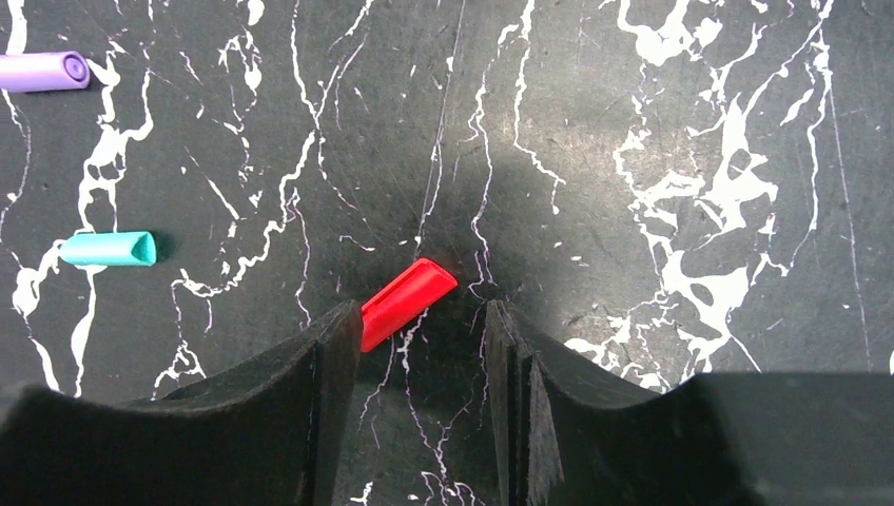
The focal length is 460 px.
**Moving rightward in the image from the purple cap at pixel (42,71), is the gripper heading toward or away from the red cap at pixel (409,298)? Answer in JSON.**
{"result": "toward"}

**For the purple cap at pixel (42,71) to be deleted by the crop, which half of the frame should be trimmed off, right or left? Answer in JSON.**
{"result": "left"}

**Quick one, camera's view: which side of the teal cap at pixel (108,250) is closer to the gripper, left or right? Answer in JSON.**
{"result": "right"}

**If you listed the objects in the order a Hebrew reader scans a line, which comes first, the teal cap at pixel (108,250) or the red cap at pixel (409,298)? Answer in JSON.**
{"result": "the red cap"}

